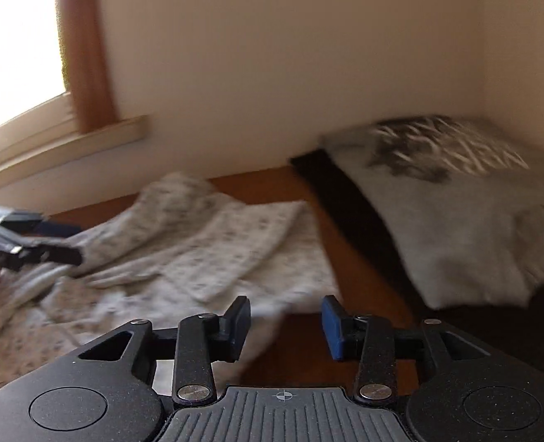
range to the folded grey garment at column 465, row 221 ... 0.184m.
est. distance the spot at pixel column 188, row 248 to the folded grey garment at column 465, row 221 ... 0.231m.
camera range to the spot at pixel column 330, row 3 ... 0.344m.
camera depth of the spot at pixel column 218, row 251 ... 0.256m.
closest to lens, the spot at pixel column 117, row 200 or the spot at pixel column 468, row 352 ... The spot at pixel column 468, row 352.
